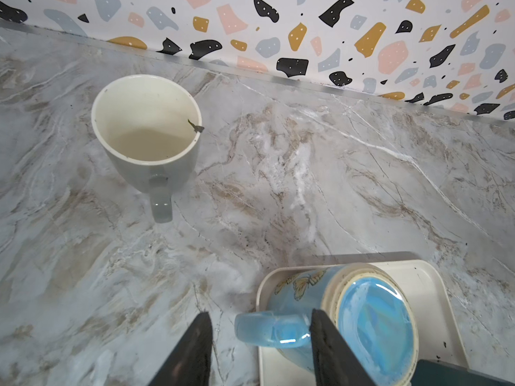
Prompt: on the wrist cam picture how far up or down is the grey ceramic mug near 145,115 from where the fingers aim
A. up 48mm
B. down 48mm
Response: A. up 48mm

Prompt: What side-to-side motion aligns the claw with the handle near 266,329? Answer in millimetres.
Response: right 3mm

Prompt: Is the blue mug near 357,294 to the gripper's left or to its right?
A. left
B. right
Response: B. right

